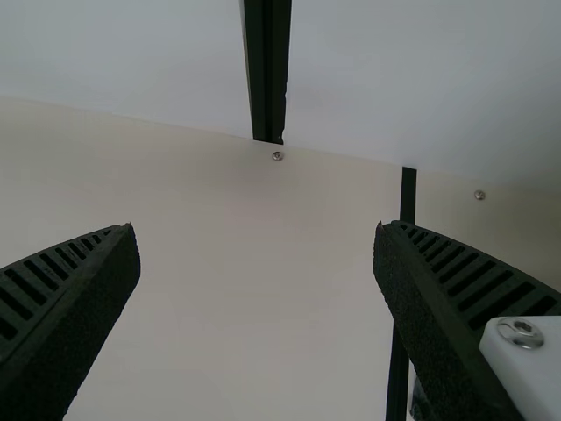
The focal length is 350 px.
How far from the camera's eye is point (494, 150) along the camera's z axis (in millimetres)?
377

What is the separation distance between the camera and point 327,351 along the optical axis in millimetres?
349

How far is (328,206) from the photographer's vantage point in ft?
1.357

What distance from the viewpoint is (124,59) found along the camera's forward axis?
36.2 cm

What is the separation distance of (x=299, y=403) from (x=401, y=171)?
0.292 m

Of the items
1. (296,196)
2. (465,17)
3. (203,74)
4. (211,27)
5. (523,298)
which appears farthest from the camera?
(296,196)

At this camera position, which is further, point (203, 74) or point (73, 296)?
point (203, 74)

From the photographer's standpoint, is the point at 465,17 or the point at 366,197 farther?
the point at 366,197

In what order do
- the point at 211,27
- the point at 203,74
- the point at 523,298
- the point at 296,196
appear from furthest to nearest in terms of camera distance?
the point at 296,196 > the point at 203,74 > the point at 211,27 > the point at 523,298

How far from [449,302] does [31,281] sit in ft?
0.311

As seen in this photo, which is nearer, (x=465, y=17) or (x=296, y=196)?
(x=465, y=17)

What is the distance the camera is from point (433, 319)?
7.2 centimetres

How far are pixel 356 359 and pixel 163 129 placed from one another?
0.360m

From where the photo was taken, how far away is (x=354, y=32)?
28.5 cm

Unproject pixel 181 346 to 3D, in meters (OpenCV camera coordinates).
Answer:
(-0.101, 0.138, 0.348)

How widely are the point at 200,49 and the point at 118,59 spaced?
10.0 cm

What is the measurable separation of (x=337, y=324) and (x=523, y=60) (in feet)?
0.951

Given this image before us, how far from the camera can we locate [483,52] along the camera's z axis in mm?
277

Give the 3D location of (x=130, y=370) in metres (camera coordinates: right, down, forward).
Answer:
(-0.149, 0.159, 0.337)

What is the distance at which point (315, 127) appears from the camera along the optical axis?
404 mm

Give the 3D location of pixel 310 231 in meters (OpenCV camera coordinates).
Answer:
(0.034, 0.024, 0.401)

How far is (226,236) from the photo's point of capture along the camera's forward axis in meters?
0.396

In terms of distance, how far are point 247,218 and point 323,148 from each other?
0.434 feet
